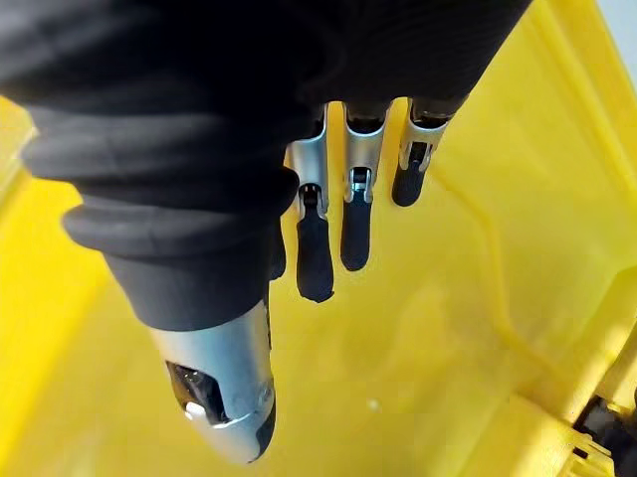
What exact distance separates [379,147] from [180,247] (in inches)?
3.86

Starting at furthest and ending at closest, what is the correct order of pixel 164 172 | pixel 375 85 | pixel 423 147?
1. pixel 423 147
2. pixel 375 85
3. pixel 164 172

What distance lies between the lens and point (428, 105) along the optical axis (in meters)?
0.093

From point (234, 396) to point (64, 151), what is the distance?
59 millimetres

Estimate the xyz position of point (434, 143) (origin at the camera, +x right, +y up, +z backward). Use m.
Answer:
(0.049, 0.043, -0.120)

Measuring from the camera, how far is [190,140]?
4.3 cm

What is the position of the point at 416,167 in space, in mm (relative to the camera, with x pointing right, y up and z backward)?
(46, 37, -133)

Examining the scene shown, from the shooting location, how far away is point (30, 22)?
35mm

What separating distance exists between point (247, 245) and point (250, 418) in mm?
48

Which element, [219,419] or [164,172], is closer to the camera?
[164,172]

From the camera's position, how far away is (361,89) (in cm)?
6.6

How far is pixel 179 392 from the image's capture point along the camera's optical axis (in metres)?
0.070

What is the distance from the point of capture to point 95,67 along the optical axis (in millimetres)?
36

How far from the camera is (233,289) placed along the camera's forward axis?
0.194 ft

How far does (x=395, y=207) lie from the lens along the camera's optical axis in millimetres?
149

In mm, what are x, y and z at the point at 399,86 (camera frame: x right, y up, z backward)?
(20, 37, -68)

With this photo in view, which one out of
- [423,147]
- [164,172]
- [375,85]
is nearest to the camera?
[164,172]

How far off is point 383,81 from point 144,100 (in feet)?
0.158

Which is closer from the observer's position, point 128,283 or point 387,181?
point 128,283

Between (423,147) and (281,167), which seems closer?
(281,167)

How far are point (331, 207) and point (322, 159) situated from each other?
2.4 cm

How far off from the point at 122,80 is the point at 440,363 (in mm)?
197

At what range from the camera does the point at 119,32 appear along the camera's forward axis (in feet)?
0.114
